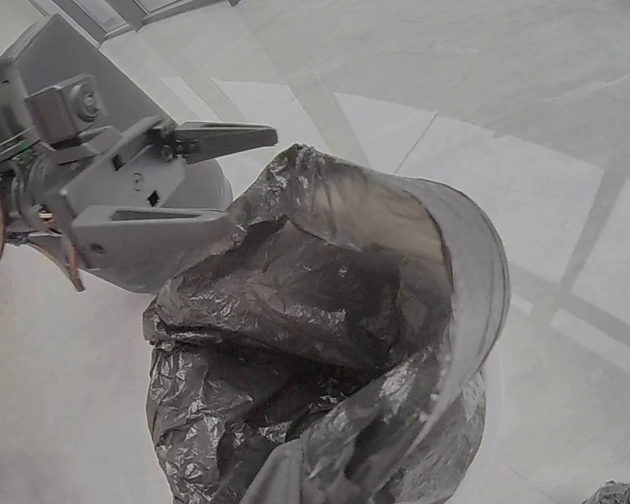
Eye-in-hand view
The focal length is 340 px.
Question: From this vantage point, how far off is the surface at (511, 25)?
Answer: The depth is 21.5 in.

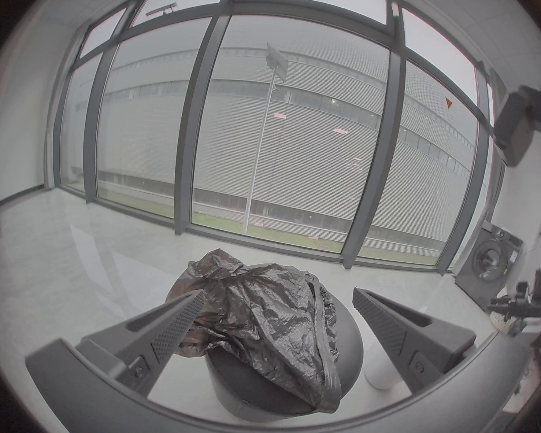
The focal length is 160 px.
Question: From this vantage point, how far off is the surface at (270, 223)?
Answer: The depth is 52.5 in.

